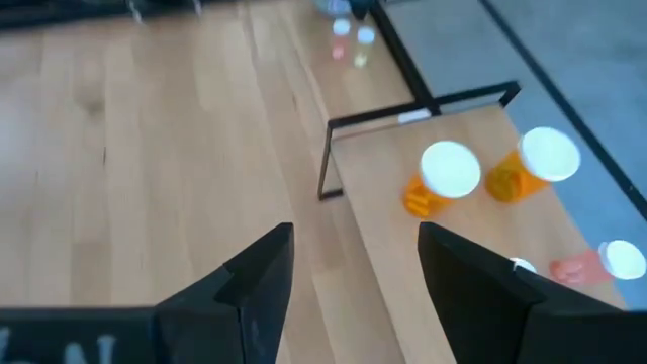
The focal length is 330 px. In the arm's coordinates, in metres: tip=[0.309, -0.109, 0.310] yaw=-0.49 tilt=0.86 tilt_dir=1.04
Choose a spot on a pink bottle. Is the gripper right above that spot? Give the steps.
Pink bottle: pixel (608, 263)
Where the gripper would land: (319, 322)
Error right in the image ≈ 0.204 m
Error up in the image ≈ 0.024 m
Image right, in the arm's axes = (cos(yaw), sin(yaw)) = (cos(-0.49), sin(-0.49)) = (0.882, -0.471)
Image up, in the arm's axes = (-sin(yaw), cos(yaw)) = (0.471, 0.882)
Move = error right × image right + error up × image up = 0.204 × (0.882, -0.471) + 0.024 × (0.471, 0.882) = (0.191, -0.075) m
New position = tip + move = (0.309, -0.109) + (0.191, -0.075) = (0.500, -0.184) m
Distance to move = √(0.191² + (-0.075)²) = 0.205 m
Lined up (within 0.02 m)? 0.205 ≥ 0.02, so no
